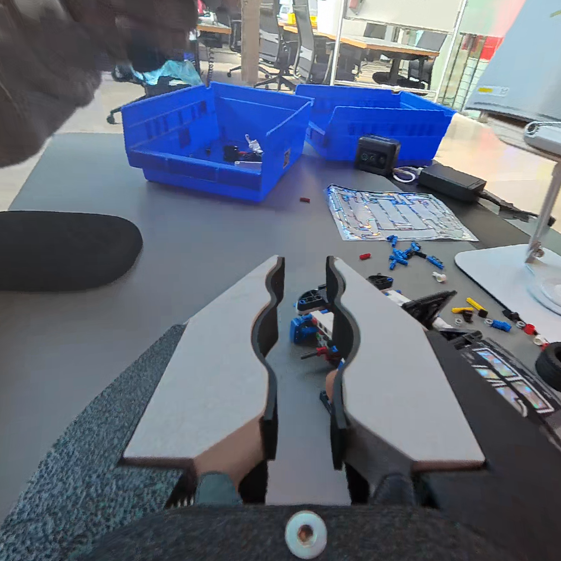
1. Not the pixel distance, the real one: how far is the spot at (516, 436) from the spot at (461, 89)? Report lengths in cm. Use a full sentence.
The spot at (516, 436) and the spot at (461, 89) are 586.1cm apart.
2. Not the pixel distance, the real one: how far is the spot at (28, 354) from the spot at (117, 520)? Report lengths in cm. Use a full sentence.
The spot at (28, 354) and the spot at (117, 520) are 28.6cm apart.
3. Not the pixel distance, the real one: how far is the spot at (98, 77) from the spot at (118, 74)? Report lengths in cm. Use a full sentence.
The spot at (98, 77) and the spot at (118, 74) are 354.7cm apart.
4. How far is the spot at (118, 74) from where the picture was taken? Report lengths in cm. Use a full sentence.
From the lens, the spot at (118, 74) is about 322.9cm away.
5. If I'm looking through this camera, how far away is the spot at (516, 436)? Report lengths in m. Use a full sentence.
The spot at (516, 436) sits 0.063m from the camera.
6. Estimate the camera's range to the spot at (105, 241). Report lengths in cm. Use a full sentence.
In this image, the depth of the spot at (105, 241) is roughly 39.5cm.
